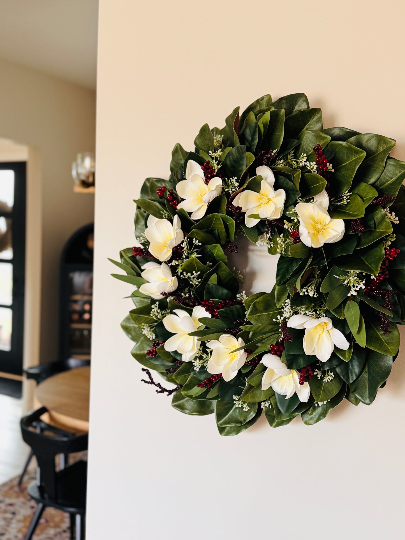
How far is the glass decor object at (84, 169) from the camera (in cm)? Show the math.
Opposite edges: (85, 151), (85, 187)
Physical size ≈ 22.1 cm
Apparent size = 187 - 151 = 36 px
Focal length ≈ 450 px
Depth = focal length · physical size / apparent size = 450 · 22.1 / 36 = 276.2 cm
